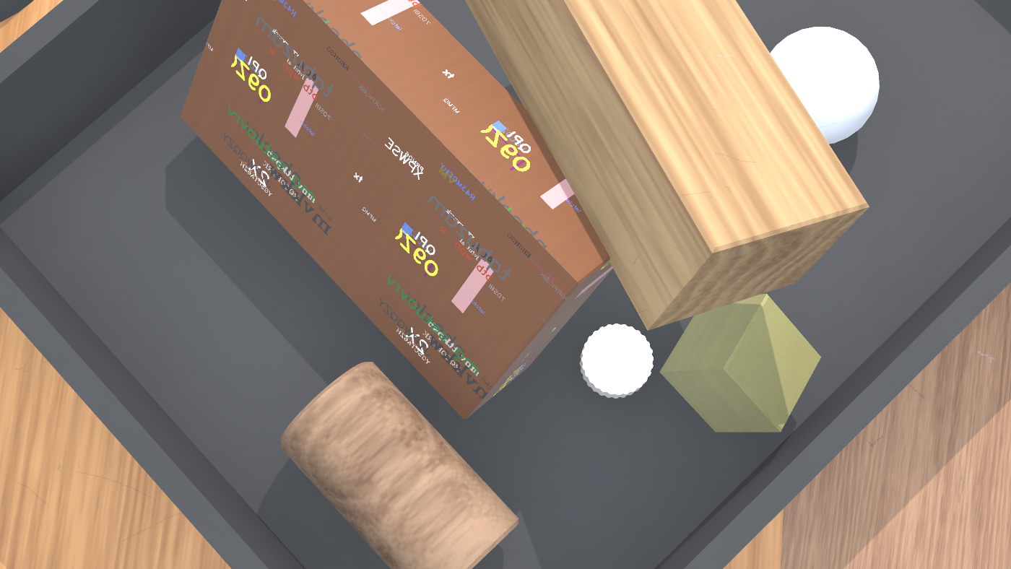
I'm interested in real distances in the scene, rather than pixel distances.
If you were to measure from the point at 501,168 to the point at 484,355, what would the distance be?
7.1 centimetres

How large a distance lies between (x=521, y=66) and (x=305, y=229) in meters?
0.11

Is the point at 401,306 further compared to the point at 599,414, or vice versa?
the point at 599,414

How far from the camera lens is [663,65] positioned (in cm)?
41.3

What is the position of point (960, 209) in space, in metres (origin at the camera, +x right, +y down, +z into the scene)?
(0.182, -0.030, 0.525)

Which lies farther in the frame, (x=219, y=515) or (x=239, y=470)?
(x=239, y=470)

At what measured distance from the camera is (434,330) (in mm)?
472

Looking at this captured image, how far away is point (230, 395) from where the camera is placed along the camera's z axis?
1.674 ft

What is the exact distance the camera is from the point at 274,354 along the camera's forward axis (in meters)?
0.51

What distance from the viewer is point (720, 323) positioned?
479 mm

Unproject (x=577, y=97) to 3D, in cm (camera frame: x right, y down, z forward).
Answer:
(2.3, -6.0, 42.3)

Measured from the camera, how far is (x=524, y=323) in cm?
44.1

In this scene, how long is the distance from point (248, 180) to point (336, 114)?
6.7cm

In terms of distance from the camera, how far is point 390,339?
19.33 inches

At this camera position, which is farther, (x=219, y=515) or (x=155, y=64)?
(x=155, y=64)

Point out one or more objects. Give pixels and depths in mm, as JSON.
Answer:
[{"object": "ball", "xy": [830, 78], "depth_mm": 488}, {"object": "cap", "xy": [616, 360], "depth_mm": 500}]

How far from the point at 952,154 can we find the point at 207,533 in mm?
324

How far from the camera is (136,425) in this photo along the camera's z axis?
0.44 meters
